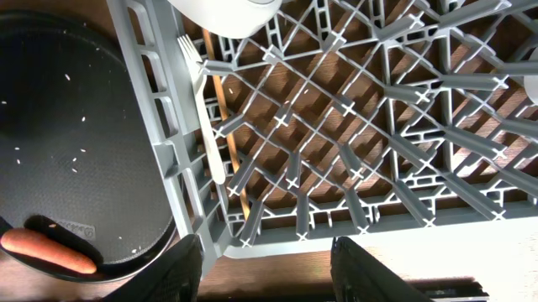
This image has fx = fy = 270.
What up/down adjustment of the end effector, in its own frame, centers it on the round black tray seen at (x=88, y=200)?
down: 145 millimeters

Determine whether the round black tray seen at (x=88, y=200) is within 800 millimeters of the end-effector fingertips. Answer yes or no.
yes

